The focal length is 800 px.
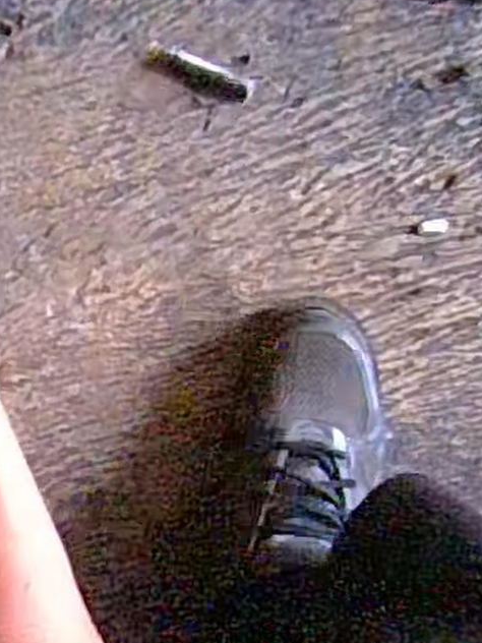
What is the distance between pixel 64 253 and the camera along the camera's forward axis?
0.565 m

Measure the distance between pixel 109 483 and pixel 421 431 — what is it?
9.14 inches

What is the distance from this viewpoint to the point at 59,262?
565 mm

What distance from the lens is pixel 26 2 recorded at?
1.828ft

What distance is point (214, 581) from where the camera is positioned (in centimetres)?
52.2

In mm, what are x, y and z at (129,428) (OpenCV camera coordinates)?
(-80, 77, 572)

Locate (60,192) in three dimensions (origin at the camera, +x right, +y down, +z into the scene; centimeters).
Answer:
(-12.6, -8.9, 56.4)

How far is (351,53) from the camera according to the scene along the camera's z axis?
1.878ft

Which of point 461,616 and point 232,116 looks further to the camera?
point 232,116

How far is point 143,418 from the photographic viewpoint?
57.3cm

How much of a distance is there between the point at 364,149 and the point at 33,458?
324mm

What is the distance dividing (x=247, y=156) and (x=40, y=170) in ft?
0.475

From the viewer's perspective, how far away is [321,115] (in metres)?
0.576

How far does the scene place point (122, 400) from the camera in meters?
0.573

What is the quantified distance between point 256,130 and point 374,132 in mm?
85

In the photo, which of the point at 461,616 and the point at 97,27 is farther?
the point at 97,27

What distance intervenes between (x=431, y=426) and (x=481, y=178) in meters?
0.186

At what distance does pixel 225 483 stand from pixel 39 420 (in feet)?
0.470

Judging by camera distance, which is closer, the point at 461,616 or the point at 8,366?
the point at 461,616

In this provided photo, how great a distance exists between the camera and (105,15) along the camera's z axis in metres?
0.561

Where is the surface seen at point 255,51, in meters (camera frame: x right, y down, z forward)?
(0.010, -0.188, 0.567)
